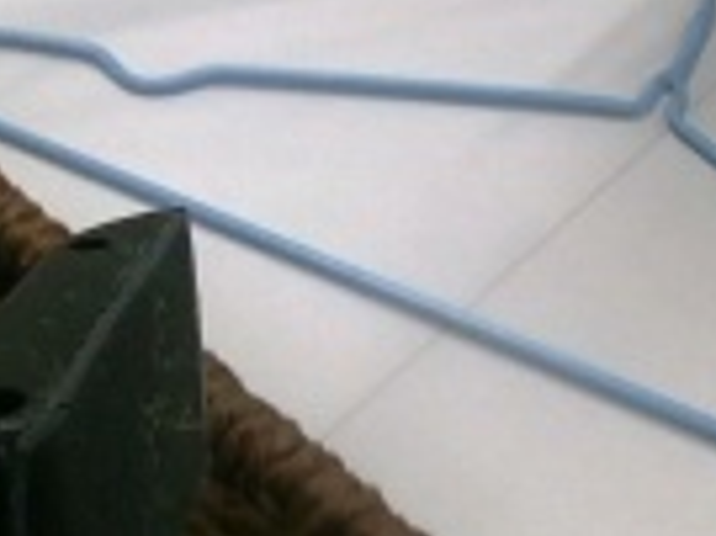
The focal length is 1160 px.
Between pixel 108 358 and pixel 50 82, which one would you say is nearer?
pixel 108 358

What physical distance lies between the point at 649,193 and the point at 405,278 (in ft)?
0.26

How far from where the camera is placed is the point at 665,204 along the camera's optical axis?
0.32 m

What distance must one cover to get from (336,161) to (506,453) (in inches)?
4.10

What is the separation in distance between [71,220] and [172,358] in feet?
0.71

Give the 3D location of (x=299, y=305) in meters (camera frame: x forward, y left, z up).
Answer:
(0.297, 0.014, -0.010)

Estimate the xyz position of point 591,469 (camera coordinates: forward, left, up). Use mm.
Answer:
(267, -56, -48)

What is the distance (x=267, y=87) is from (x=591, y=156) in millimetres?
97

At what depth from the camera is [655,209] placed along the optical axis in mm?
322

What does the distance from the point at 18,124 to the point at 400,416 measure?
14.1 cm

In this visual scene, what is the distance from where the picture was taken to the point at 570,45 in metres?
0.37

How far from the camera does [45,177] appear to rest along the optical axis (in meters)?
0.32

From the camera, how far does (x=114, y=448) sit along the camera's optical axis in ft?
0.30

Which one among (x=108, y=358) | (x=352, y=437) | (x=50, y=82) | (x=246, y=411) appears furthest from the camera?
(x=50, y=82)

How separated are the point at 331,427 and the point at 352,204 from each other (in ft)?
0.24

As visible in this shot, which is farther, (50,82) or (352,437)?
(50,82)

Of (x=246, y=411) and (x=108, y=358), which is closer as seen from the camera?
(x=108, y=358)

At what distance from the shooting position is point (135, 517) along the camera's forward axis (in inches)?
3.76

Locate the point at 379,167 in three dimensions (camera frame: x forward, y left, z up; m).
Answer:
(0.330, -0.007, 0.028)

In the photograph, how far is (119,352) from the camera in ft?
0.30

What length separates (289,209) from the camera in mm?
319

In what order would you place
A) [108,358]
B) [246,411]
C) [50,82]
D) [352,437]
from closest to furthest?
[108,358], [246,411], [352,437], [50,82]

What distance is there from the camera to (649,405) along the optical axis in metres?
0.28
